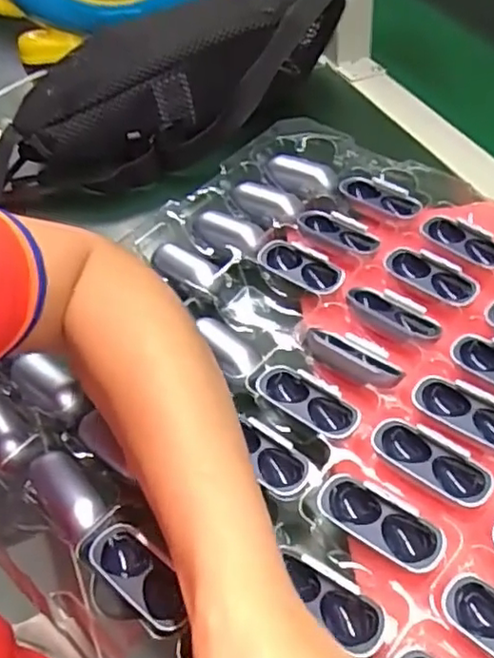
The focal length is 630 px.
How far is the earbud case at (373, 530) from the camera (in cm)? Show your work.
Edges: (321, 489), (439, 560)
Actual span: about 6.2 cm
Span in the image = sqrt((439 - 321)^2 + (560 - 489)^2) = 138 px
Depth = focal length * actual span / span in the image = 630 * 6.2 / 138 = 28.3 cm
